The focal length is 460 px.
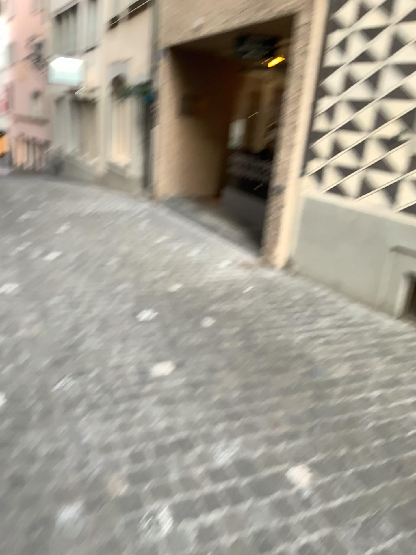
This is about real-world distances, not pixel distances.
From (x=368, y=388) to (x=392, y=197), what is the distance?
1.60 m

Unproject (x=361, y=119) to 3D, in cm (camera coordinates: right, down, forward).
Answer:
(123, -126, 372)

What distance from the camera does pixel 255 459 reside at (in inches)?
77.7

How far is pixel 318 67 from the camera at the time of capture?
13.3 ft

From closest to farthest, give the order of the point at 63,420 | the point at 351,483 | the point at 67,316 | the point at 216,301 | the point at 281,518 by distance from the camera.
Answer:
1. the point at 281,518
2. the point at 351,483
3. the point at 63,420
4. the point at 67,316
5. the point at 216,301

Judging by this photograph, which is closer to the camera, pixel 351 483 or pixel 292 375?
pixel 351 483

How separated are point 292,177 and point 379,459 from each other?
2.94 m

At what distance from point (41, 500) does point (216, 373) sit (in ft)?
3.93

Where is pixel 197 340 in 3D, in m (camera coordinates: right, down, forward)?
(-0.08, 0.42, 3.05)

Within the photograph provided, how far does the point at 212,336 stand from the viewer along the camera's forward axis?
3139 mm

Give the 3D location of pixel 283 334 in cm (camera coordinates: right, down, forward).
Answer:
(53, 41, 325)

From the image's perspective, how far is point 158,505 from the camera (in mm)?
1715

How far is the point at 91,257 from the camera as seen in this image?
473 cm

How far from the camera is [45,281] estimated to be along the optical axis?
3975 mm

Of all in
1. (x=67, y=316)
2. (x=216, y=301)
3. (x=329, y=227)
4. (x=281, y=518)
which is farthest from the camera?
(x=329, y=227)

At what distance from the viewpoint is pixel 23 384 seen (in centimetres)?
241

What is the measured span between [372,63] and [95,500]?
3540mm

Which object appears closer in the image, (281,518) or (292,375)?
(281,518)

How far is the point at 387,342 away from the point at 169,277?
6.50 feet

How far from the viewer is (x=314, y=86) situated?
412 centimetres

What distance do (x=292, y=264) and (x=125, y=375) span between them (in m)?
2.50

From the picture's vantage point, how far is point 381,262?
3625 millimetres

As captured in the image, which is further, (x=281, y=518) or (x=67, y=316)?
(x=67, y=316)
